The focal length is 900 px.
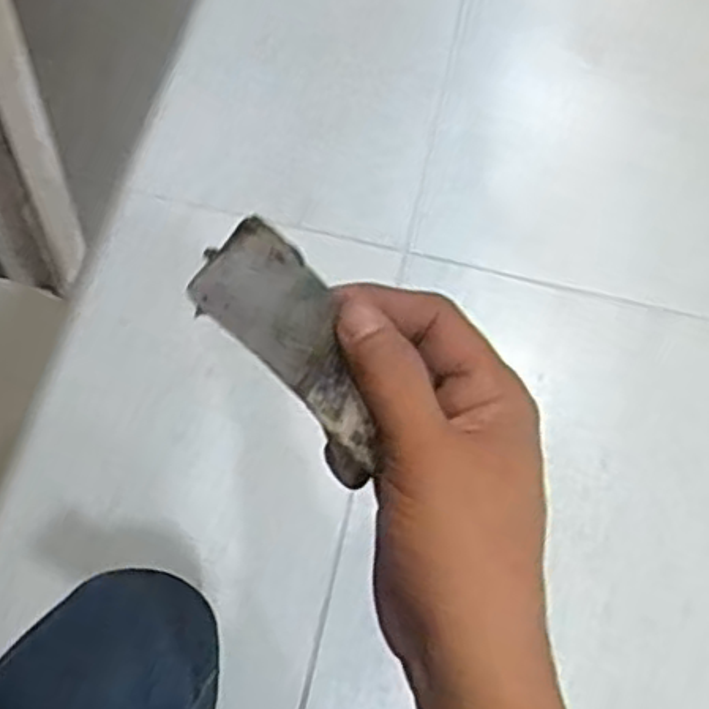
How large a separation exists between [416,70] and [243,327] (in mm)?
950

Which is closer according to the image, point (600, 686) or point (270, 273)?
point (270, 273)

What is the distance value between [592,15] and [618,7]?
35mm

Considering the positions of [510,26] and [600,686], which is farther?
[510,26]

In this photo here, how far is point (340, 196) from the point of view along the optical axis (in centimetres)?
105.9

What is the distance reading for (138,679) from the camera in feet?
1.903

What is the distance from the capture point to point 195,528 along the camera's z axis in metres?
0.879

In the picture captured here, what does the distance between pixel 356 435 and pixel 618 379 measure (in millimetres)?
758

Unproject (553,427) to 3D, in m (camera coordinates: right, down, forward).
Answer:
(0.214, 0.080, 1.014)

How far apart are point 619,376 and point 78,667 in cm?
66.2

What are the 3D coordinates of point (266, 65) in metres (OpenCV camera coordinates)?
(-0.115, -0.367, 1.139)

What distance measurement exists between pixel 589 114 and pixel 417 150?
26.3cm

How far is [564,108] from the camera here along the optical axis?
1200mm

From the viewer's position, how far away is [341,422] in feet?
1.012

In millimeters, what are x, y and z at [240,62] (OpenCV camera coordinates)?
(-147, -371, 1135)

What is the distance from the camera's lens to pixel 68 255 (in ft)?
0.972

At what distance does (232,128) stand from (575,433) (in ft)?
1.771

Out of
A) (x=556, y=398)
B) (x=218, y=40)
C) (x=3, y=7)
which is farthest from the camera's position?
(x=218, y=40)

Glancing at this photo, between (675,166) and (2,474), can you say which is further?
(675,166)

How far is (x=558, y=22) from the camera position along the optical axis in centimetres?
120.6

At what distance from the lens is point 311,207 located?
1.056m

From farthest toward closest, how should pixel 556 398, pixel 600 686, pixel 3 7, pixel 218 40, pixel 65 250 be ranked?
pixel 218 40, pixel 556 398, pixel 600 686, pixel 65 250, pixel 3 7

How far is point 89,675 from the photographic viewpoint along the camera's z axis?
1.904 feet
